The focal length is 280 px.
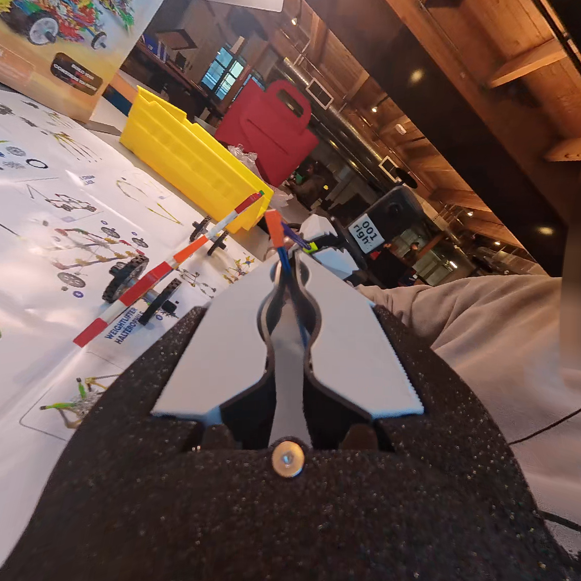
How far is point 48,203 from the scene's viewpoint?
0.867ft

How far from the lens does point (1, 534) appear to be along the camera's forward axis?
0.111 meters

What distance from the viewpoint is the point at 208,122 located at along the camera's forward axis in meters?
4.268

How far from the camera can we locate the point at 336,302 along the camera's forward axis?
98mm

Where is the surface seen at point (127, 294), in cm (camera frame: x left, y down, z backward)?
(8.7, 0.2, -14.9)

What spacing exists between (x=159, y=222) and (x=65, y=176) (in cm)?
10.8

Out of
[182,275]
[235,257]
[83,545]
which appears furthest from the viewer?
[235,257]

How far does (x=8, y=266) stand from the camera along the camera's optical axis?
191 mm

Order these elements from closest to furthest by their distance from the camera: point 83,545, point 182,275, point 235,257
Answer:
point 83,545 → point 182,275 → point 235,257

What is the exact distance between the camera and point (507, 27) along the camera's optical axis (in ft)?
9.025

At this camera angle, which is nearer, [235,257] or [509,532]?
[509,532]

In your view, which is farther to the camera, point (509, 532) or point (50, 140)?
point (50, 140)

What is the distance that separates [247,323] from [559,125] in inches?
197.03

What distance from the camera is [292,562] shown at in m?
0.042

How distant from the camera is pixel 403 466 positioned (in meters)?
0.052

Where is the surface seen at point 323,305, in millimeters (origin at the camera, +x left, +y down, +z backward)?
(-11, 5, -97)

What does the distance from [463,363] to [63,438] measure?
0.359m

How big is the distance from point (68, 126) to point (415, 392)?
22.35 inches

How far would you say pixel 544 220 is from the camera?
380.6cm

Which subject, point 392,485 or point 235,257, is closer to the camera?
point 392,485

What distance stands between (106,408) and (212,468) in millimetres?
32

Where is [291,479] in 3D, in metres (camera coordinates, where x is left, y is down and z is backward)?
(0.000, 0.035, -0.053)

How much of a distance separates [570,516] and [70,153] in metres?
0.590
